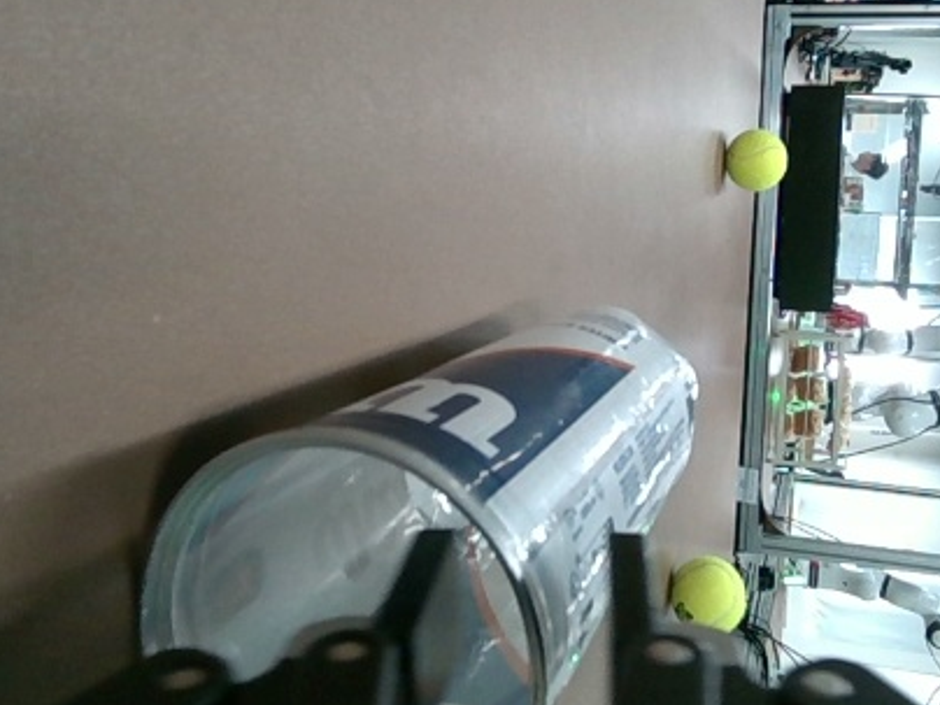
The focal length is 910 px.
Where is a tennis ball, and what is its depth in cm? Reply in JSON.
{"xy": [755, 154], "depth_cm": 97.0}
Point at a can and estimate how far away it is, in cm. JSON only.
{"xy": [543, 445], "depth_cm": 18.6}
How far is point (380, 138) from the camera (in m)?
0.234
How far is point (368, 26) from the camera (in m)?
0.225
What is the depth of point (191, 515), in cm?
16.1
